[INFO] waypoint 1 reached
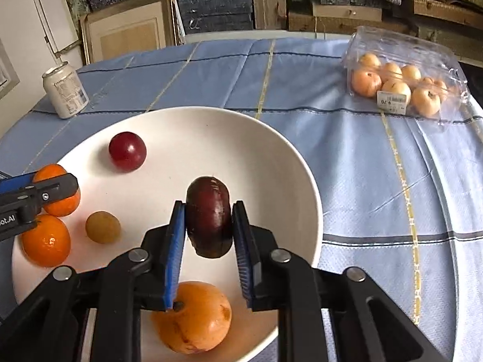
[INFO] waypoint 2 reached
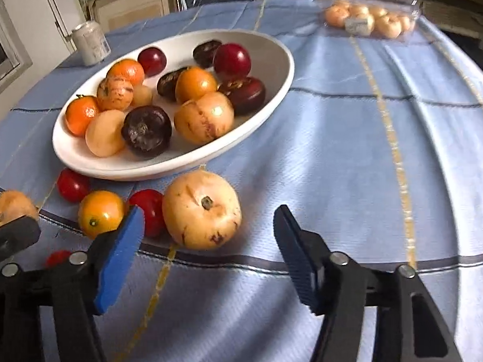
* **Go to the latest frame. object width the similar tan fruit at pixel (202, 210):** 4 cm
